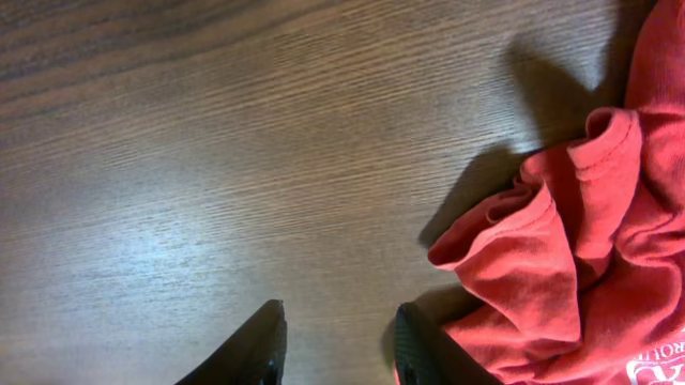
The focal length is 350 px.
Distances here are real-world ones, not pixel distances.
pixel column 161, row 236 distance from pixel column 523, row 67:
21.3 centimetres
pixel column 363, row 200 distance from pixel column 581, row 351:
12.8 centimetres
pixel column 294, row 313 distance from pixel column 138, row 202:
11.9 centimetres
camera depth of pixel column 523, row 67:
14.1 centimetres
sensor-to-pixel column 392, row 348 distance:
23.5 centimetres
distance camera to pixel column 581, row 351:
16.6 centimetres
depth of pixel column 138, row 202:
20.1 centimetres
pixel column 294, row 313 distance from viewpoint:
23.0 centimetres
